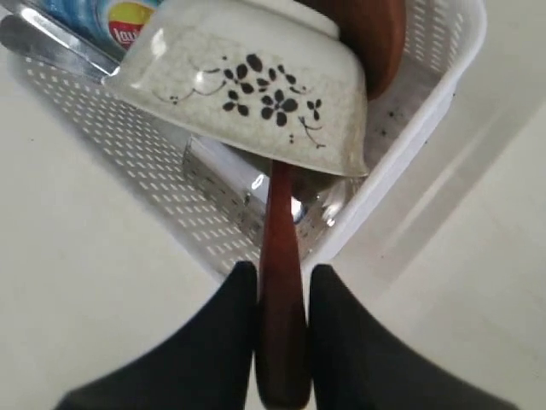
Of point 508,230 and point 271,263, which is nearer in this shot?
point 271,263

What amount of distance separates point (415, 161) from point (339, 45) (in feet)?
0.306

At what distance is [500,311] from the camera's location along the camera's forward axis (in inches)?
8.39

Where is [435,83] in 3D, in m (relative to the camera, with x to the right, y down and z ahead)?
(0.085, -0.054, 0.220)

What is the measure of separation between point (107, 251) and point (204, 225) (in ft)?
0.473

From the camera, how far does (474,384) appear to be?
0.710ft

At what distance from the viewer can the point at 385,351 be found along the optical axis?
0.073 m

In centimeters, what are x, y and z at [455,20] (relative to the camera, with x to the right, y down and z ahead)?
(6.5, -5.9, 15.0)

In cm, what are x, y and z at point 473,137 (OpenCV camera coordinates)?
(10.5, -2.6, 22.0)

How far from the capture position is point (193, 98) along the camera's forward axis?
0.141 meters

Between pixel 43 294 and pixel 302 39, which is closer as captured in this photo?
pixel 302 39

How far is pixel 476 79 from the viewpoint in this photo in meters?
0.221

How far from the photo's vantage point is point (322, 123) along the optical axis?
15.3cm

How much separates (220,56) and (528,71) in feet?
0.530

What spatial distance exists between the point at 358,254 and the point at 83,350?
22.2 cm

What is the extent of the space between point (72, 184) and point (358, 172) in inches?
9.73

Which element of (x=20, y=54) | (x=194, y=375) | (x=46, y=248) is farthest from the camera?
(x=46, y=248)

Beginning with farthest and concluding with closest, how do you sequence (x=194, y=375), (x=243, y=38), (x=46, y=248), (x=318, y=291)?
(x=46, y=248), (x=243, y=38), (x=318, y=291), (x=194, y=375)

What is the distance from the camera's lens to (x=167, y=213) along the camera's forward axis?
195mm

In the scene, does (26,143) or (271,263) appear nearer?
(271,263)

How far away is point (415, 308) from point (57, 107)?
224 mm

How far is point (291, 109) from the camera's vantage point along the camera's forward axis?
147 millimetres

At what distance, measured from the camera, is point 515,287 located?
0.211 m
